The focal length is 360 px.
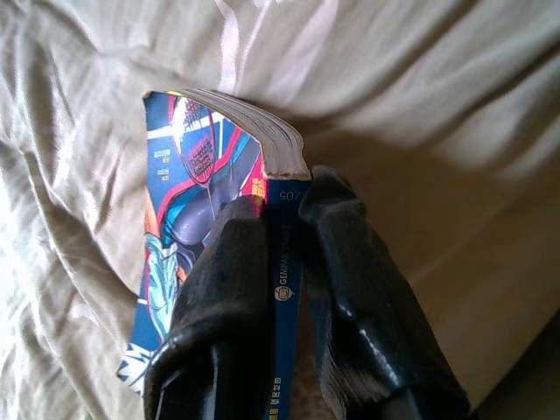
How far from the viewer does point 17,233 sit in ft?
1.178

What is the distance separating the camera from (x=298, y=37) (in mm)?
168

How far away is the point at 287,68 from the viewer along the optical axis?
173mm

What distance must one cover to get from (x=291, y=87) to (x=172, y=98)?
0.075m

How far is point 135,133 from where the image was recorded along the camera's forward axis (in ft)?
0.827

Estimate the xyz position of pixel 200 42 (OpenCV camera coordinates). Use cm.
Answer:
(-4.6, -10.0, 21.0)

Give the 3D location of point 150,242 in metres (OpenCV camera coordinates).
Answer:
(-0.083, 0.024, 0.230)

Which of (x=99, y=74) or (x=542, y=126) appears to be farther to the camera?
(x=99, y=74)

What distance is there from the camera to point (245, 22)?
0.618 feet

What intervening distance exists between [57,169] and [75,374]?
0.182 metres

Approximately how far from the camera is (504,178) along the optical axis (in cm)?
13.1

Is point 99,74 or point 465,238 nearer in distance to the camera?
point 465,238

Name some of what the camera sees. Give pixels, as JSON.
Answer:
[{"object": "book", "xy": [206, 219]}]

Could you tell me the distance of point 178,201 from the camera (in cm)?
20.1

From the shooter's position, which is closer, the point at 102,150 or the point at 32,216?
the point at 102,150

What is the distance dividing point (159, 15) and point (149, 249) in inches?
6.21

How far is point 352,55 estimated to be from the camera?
0.152m

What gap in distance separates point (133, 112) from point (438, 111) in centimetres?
20.9
